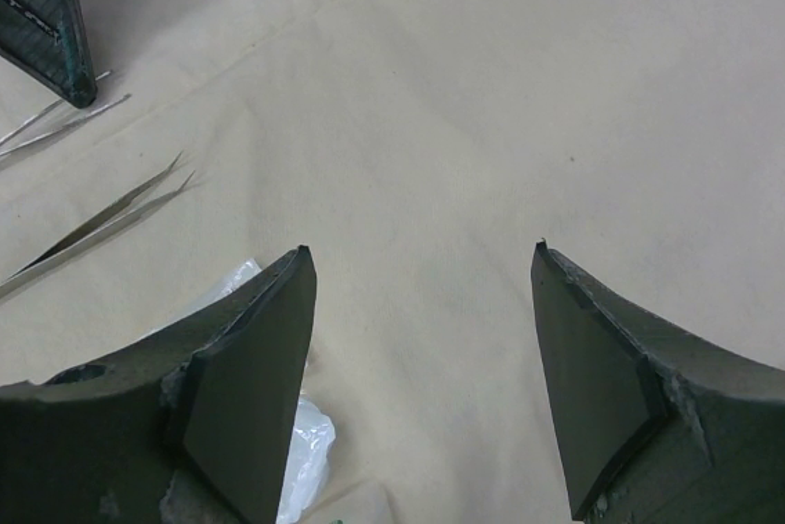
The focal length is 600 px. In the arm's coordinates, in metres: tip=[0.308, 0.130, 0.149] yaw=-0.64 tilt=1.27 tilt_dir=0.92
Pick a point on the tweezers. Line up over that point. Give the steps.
Tweezers: pixel (107, 223)
Spot straight below the gripper: (419, 341)
Error right in the picture ~ -0.157 m
Error up in the picture ~ 0.058 m
Picture right, in the arm's axes = (cos(yaw), sin(yaw)) = (cos(-0.64), sin(-0.64)) = (0.802, -0.597)
Picture up, in the arm's axes = (-sin(yaw), cos(yaw)) = (0.597, 0.802)
Move = error right * picture right + error up * picture up = -0.157 * (0.802, -0.597) + 0.058 * (0.597, 0.802) = (-0.091, 0.140) m
Goal = tip + move = (0.308, 0.130) + (-0.091, 0.140) = (0.217, 0.270) m
Length of the move = sqrt((-0.091)**2 + 0.140**2) = 0.167 m
Already lined up (within 0.02 m)? 0.167 >= 0.02, so no
